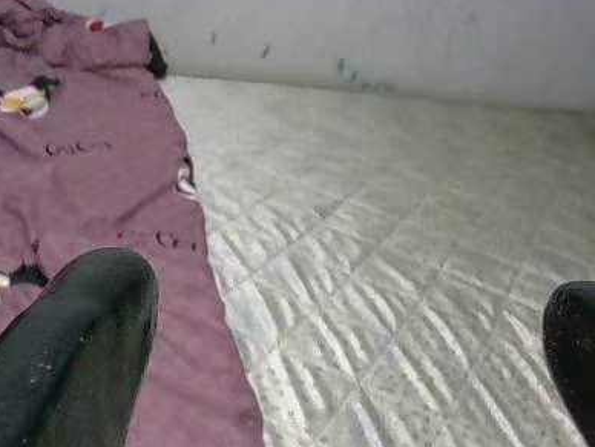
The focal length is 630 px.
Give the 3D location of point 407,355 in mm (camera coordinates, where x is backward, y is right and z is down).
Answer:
(-687, 123, 147)

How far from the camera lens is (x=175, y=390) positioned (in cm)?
54.7

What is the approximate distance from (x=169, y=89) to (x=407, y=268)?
2.171 feet

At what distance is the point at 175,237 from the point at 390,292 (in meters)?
0.276

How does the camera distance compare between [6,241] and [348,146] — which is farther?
[348,146]

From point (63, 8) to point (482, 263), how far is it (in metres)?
0.923

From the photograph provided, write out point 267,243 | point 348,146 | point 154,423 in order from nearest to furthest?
1. point 154,423
2. point 267,243
3. point 348,146

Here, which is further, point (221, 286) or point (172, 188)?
point (172, 188)

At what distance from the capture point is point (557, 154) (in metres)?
1.400

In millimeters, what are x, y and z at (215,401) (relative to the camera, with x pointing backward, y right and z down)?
(-540, -72, 156)

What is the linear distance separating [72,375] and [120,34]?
4.021ft

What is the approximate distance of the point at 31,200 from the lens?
770 millimetres

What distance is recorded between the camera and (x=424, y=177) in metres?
1.129

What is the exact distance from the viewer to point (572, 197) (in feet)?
3.923

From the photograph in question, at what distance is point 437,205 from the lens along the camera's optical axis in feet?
3.415

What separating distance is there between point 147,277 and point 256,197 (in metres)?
0.844

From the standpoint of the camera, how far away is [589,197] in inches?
47.84

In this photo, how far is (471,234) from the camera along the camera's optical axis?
0.969 m

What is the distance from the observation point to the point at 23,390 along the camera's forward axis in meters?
0.063

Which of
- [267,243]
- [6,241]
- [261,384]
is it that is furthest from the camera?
[267,243]

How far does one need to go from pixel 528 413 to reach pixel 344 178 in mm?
525

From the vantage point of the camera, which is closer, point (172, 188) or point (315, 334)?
point (315, 334)

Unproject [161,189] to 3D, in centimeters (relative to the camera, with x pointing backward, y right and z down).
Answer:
(-84.9, -18.3, -4.5)
